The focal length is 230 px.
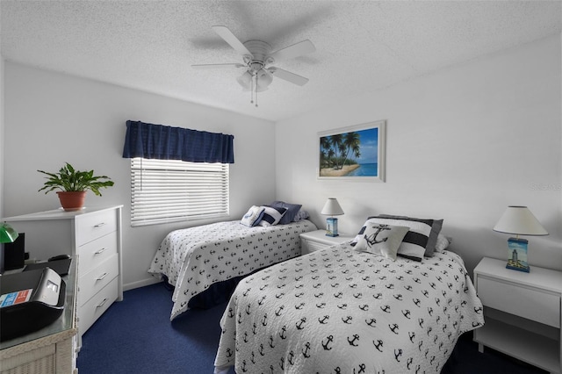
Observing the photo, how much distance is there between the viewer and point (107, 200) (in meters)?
2.73

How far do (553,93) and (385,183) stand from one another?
4.94ft

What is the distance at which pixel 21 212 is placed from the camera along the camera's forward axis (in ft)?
7.48

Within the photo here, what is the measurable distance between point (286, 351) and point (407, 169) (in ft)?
7.52

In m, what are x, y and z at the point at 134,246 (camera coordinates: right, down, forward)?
(-1.84, 0.74, 2.92)

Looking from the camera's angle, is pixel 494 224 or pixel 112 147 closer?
pixel 494 224

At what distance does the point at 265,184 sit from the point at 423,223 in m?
2.61

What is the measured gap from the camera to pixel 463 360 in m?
1.75

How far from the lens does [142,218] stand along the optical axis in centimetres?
298

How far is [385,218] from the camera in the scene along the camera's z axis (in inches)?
99.8

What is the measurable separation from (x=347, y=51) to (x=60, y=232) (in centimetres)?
280

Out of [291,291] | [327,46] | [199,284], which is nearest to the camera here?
[291,291]

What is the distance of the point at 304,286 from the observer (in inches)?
58.4

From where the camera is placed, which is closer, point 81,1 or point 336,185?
point 81,1

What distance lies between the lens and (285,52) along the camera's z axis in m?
1.68

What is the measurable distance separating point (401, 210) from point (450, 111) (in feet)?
3.69

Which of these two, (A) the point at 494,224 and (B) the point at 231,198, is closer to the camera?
(A) the point at 494,224

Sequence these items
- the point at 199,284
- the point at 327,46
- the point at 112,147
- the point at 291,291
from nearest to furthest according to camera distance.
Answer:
the point at 291,291 < the point at 327,46 < the point at 199,284 < the point at 112,147

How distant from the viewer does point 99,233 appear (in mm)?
2211

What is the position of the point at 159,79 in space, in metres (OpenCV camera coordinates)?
(-1.35, -1.19, 2.57)

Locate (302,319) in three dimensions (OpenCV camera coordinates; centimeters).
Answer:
(11, 67, 117)

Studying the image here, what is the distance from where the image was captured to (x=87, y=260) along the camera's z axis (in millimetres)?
2023

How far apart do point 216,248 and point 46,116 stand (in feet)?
7.29
